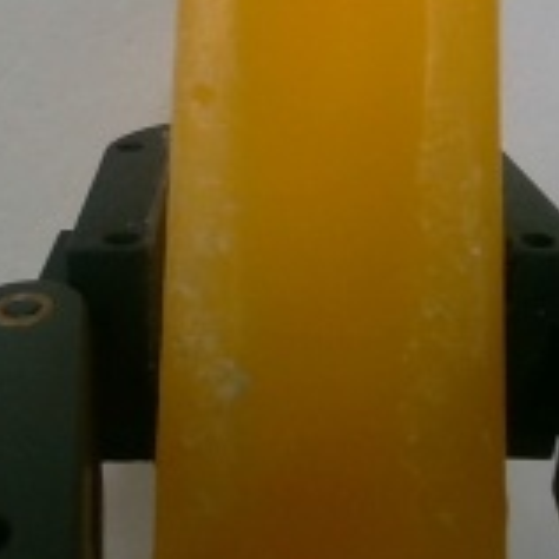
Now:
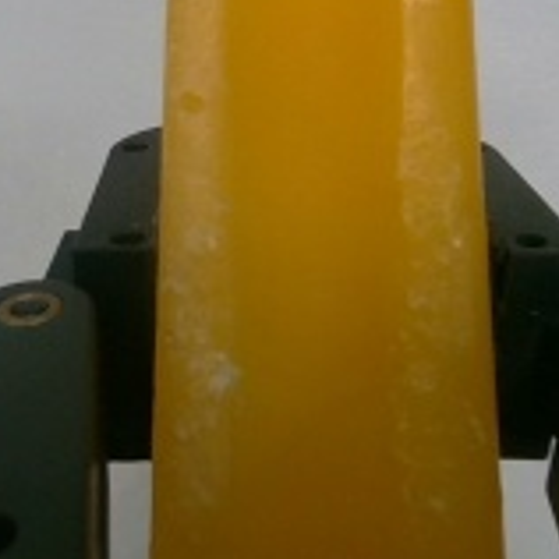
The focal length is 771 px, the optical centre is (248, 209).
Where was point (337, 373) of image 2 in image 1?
moved
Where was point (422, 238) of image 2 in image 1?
moved
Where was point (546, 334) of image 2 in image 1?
on the gripper
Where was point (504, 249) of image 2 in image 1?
on the gripper
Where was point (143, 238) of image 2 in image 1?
on the gripper
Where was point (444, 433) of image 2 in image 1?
moved
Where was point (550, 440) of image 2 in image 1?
on the gripper
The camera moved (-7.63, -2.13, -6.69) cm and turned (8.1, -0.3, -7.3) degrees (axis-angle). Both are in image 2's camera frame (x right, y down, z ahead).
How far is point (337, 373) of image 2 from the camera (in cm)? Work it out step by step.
Match in image 1: it moved, so can't triangulate
Depth by eye ≈ 7.1 cm
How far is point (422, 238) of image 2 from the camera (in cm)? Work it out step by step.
Match in image 1: it moved, so can't triangulate
Depth by eye ≈ 7.4 cm
